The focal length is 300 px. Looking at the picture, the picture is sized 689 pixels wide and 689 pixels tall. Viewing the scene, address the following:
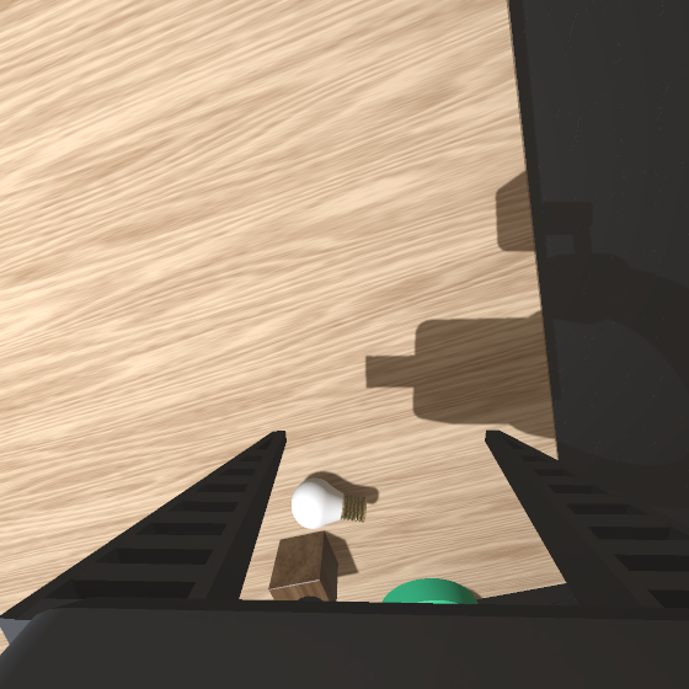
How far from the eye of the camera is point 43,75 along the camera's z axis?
0.151 metres

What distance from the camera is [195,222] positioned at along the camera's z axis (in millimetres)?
172

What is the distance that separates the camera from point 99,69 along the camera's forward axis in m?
0.150

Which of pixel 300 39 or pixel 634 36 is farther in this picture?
pixel 634 36

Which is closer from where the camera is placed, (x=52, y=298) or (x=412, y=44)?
(x=412, y=44)

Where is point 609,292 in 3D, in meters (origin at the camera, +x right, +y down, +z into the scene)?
(0.893, -0.176, 1.016)

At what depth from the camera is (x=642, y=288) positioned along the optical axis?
3.313ft

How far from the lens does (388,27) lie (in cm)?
14.3

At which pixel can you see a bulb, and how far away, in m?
(325, 505), 0.203 m

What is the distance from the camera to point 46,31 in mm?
146

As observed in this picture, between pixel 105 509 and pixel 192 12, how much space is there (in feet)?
1.083

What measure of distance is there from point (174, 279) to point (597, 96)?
1.234 m

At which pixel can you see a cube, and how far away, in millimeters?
(304, 569), 220 millimeters

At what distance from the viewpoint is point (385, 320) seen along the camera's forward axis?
188mm

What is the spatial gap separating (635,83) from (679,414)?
3.767 ft

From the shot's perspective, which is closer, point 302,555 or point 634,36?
point 302,555

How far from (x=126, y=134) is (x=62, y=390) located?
17.1 cm

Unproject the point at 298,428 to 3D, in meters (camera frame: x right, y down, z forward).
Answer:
(-0.033, 0.060, 0.215)

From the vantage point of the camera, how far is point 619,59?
0.817 m
